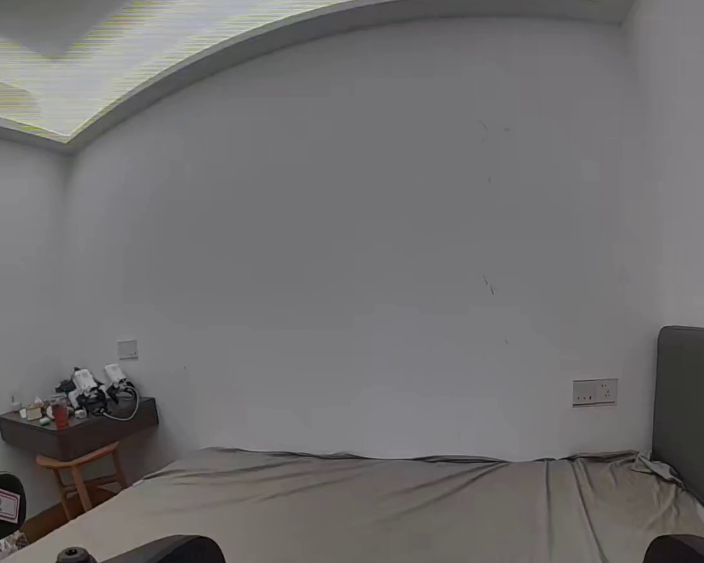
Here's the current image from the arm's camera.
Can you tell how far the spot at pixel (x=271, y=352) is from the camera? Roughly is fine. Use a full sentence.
In this image, the depth of the spot at pixel (x=271, y=352) is roughly 148 centimeters.
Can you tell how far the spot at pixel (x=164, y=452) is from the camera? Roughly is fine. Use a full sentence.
In this image, the depth of the spot at pixel (x=164, y=452) is roughly 167 centimeters.
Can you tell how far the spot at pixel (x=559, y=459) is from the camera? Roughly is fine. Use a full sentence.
In this image, the depth of the spot at pixel (x=559, y=459) is roughly 108 centimeters.
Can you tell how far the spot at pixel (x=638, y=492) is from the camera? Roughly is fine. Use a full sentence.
In this image, the depth of the spot at pixel (x=638, y=492) is roughly 72 centimeters.
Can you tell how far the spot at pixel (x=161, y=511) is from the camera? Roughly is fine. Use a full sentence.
In this image, the depth of the spot at pixel (x=161, y=511) is roughly 95 centimeters.
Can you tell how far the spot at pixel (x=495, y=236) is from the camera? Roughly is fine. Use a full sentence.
In this image, the depth of the spot at pixel (x=495, y=236) is roughly 124 centimeters.
